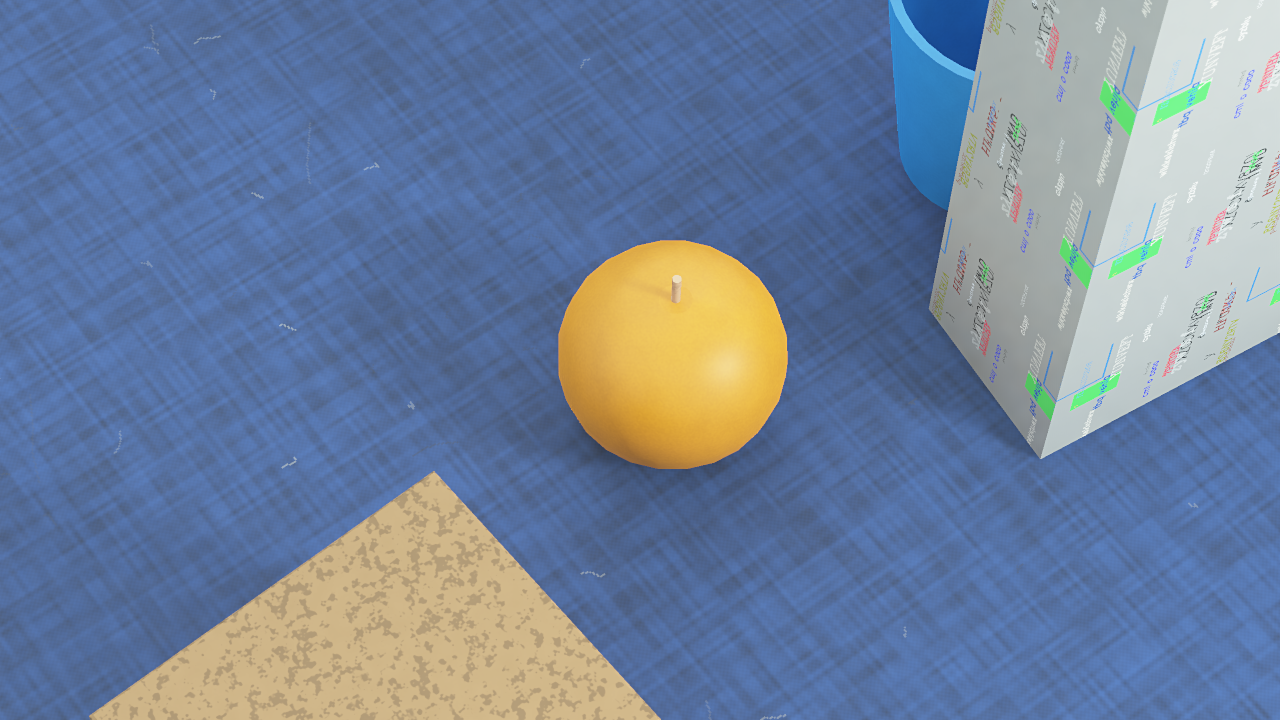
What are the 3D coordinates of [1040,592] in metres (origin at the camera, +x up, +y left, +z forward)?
(-0.063, -0.109, 0.835)

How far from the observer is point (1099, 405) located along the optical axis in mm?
847

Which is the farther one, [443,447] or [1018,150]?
[443,447]

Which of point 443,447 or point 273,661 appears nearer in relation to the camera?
point 273,661

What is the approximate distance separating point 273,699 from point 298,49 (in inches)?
10.43

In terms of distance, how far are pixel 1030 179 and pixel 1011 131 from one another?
0.53 inches

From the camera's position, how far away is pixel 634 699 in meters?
0.72

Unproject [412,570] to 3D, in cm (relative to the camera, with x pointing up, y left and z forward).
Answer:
(-5.1, 5.5, 74.1)

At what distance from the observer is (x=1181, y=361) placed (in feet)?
2.80

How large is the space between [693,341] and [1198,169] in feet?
0.46

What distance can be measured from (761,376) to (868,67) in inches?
5.73

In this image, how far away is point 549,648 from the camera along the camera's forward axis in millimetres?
731

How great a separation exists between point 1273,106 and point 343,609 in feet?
0.85

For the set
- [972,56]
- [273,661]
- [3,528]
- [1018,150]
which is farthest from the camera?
[972,56]

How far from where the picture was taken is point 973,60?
0.91 m

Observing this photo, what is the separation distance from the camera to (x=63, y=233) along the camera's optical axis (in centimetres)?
88.7

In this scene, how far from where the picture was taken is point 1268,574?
2.753 feet

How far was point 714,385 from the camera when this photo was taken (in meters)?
0.81

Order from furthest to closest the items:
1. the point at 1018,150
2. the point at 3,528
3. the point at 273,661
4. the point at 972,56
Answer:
1. the point at 972,56
2. the point at 3,528
3. the point at 1018,150
4. the point at 273,661

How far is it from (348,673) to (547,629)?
49mm

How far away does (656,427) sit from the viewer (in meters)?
0.81

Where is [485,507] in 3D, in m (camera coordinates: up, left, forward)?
(-0.041, 0.043, 0.844)
